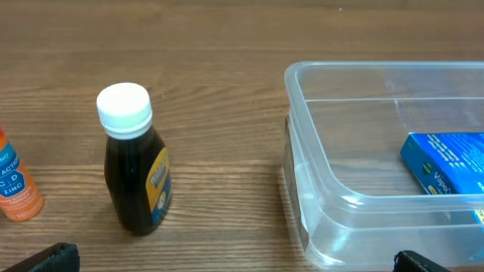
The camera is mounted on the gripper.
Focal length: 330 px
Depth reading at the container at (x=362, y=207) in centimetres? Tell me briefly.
Depth: 16.5 centimetres.
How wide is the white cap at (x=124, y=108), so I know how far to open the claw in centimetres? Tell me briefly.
Somewhere near 2.8 centimetres.
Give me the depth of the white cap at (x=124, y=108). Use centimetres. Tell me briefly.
18.0 centimetres or so.
